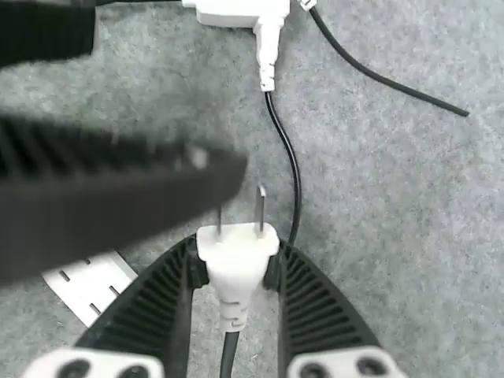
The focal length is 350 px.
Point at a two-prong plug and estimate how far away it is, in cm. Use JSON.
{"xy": [237, 251], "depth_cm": 10.6}
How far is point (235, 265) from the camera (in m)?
0.105
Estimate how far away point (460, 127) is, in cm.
24.2
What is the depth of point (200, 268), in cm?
10.8
